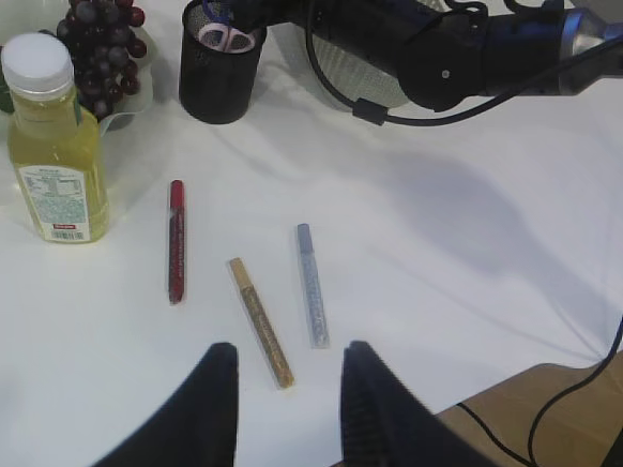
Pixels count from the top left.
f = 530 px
Right now, the bottle is 31.2 cm from the gripper tips.
